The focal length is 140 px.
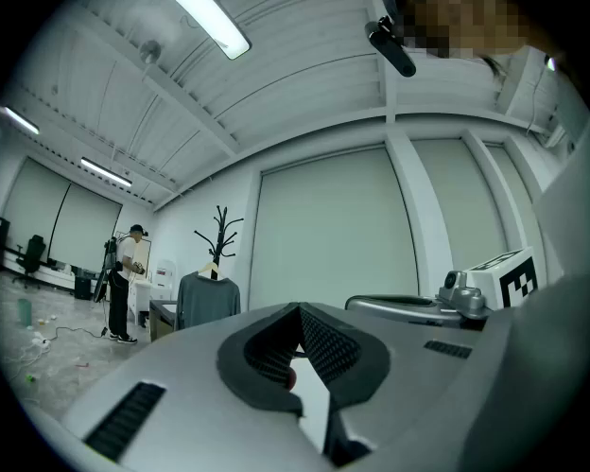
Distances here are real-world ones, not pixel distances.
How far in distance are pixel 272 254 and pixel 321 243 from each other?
54.0cm

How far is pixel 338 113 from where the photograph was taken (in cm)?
120.1

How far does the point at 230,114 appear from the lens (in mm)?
1323

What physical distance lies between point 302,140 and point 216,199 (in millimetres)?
1469

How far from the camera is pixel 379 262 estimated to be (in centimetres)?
108.5

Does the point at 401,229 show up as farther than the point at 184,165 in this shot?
No

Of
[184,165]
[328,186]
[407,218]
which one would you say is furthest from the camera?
[184,165]

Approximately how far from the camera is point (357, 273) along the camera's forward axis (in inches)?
44.72

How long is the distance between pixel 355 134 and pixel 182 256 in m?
3.063

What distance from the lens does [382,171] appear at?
125.4cm

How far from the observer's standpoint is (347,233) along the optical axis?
1260 mm

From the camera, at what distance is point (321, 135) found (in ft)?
4.701

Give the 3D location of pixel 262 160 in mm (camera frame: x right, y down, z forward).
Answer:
(-437, -1010, 1745)

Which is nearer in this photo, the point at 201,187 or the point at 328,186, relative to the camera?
the point at 328,186

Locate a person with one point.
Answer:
(120, 289)

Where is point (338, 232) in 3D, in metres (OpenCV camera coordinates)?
(0.409, -0.035, 1.293)

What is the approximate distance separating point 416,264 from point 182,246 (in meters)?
3.227

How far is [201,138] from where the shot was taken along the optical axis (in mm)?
1597

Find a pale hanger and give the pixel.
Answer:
[211,267]
